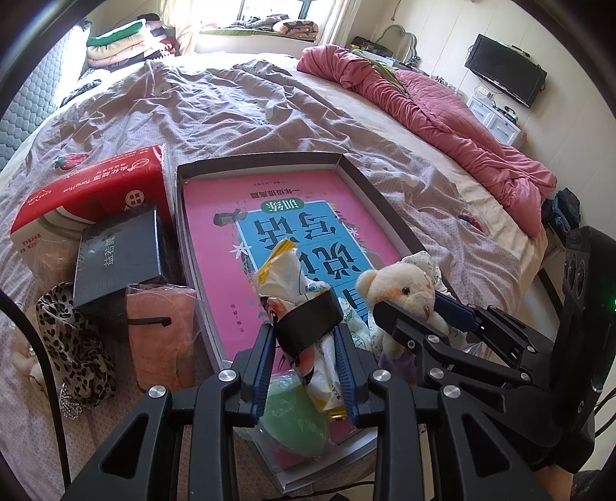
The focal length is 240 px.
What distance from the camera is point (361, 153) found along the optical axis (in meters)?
0.403

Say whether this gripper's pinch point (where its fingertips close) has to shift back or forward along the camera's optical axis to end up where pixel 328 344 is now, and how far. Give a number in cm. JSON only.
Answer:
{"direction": "back", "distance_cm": 1.9}

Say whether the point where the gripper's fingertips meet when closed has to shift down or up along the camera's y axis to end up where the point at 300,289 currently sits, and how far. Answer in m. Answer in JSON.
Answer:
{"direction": "up", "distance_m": 0.025}

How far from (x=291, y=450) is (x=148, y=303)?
12.0 centimetres

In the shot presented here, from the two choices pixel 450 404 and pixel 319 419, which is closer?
pixel 450 404

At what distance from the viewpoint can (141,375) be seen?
110 mm

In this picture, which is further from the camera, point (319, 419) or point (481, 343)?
point (481, 343)

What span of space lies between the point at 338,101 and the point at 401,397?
0.803 meters

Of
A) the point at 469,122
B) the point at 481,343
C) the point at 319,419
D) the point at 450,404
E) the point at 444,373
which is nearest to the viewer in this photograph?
the point at 450,404

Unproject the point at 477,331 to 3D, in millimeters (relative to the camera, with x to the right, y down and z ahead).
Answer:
(126, 45, 135)

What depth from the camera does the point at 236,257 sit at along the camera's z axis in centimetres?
20.3

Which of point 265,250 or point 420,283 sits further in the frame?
point 265,250

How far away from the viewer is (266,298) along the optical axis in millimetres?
116

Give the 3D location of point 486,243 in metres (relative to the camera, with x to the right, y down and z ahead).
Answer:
(0.314, -0.045, 0.322)

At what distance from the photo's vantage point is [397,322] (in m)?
0.131

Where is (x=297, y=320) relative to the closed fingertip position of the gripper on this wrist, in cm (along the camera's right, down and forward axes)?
(-0.4, -1.1, -2.0)

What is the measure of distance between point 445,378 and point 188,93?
67.4 cm

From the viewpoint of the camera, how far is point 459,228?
31.9 centimetres

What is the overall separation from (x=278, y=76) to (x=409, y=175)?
0.504 m

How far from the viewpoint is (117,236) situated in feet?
0.417

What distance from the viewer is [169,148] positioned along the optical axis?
286 millimetres

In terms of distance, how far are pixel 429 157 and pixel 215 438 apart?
68.6 cm

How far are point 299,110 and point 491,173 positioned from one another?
0.601m

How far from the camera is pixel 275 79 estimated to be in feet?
1.683

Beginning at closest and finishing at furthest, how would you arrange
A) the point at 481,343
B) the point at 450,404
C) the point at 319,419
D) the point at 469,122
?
the point at 450,404 < the point at 319,419 < the point at 481,343 < the point at 469,122

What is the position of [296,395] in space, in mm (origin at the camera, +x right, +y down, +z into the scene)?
(-5, 68, 115)

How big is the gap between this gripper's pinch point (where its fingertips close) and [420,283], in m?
0.083
